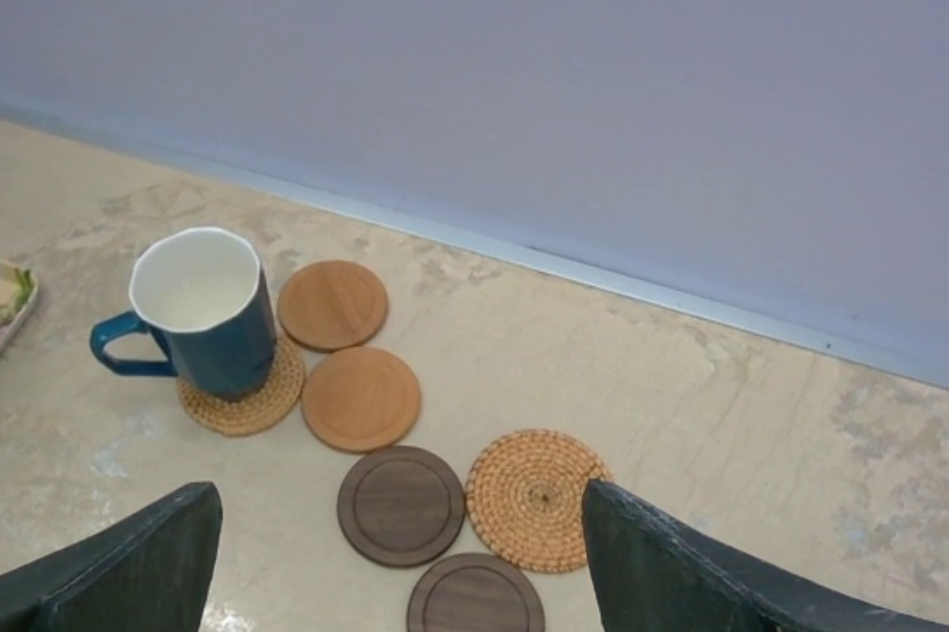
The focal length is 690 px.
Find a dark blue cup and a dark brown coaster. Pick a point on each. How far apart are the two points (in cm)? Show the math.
Dark blue cup: pixel (201, 300), depth: about 46.8 cm
Dark brown coaster: pixel (474, 608), depth: about 45.3 cm
Difference in the image plane: about 27.7 cm
Depth difference = 46.8 - 45.3 = 1.5 cm
Straight-line distance = sqrt(difference in the image plane^2 + depth difference^2) = sqrt(27.7^2 + 1.5^2) = 27.7 cm
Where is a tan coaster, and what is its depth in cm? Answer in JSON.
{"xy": [246, 416], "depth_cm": 51.6}
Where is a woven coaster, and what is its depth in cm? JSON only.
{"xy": [528, 481], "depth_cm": 49.4}
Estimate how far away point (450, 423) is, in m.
0.52
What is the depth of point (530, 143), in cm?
53.1
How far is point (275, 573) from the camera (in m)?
0.47
